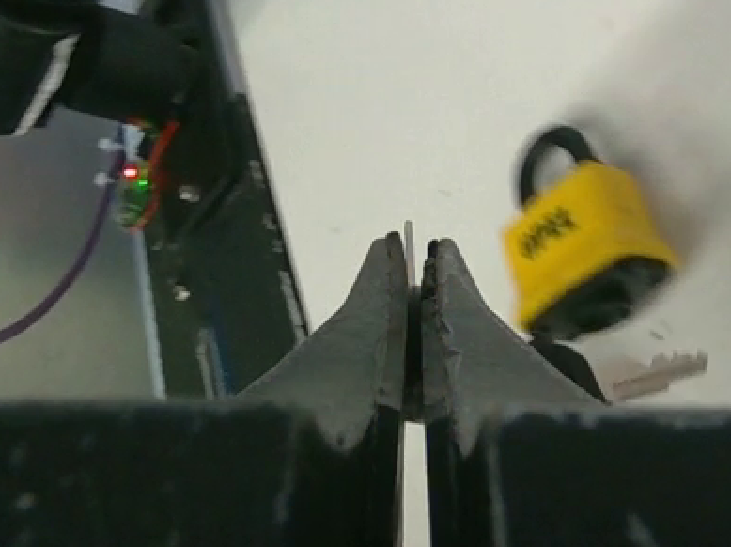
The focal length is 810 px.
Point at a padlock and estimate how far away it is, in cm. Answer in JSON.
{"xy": [587, 249], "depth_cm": 22.7}
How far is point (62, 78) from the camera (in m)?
0.416
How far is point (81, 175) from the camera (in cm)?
59.6
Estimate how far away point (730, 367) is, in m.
0.219
